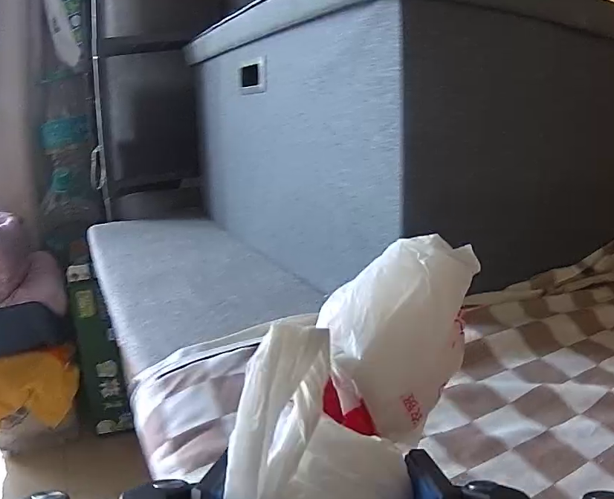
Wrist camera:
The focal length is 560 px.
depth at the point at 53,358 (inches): 44.8
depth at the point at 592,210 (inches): 22.8
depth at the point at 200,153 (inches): 42.4
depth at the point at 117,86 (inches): 41.2
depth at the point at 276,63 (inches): 26.4
